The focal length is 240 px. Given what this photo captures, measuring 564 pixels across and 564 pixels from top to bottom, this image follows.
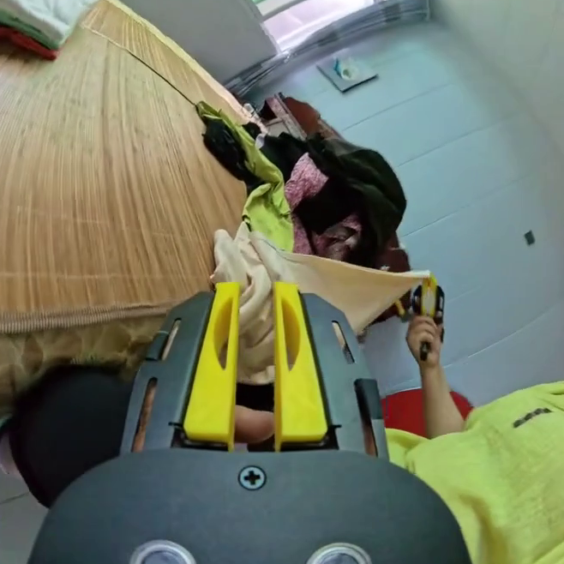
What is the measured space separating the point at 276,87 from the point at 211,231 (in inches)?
110.76

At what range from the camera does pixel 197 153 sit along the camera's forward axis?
1.980ft

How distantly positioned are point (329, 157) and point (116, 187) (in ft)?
3.24

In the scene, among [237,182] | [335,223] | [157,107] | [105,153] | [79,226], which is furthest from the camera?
[335,223]

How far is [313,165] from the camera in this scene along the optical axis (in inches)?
40.85

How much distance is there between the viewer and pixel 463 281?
5.802 feet

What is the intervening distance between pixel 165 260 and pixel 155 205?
0.11 m

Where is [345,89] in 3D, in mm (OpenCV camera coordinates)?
(730, -2005, 2054)

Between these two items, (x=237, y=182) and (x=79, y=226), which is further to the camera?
(x=237, y=182)

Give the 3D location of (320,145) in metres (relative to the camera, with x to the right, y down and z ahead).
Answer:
(0.197, -0.655, 1.065)

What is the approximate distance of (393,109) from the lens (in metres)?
1.91

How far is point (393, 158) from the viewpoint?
1.96m

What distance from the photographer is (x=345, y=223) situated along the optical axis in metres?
1.08

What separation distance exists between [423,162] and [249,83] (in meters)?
1.96

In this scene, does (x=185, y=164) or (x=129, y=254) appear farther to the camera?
(x=185, y=164)

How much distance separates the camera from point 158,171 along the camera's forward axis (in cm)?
40.8

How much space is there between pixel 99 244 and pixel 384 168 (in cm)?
127.5

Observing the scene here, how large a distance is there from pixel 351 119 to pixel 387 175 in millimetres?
1442

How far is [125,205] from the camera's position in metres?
0.30

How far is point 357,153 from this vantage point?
111.0cm

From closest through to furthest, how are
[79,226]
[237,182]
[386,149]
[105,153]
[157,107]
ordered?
[79,226] < [105,153] < [157,107] < [237,182] < [386,149]

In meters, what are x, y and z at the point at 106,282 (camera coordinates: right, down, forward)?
(-0.200, -0.001, 0.231)

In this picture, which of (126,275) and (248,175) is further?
(248,175)
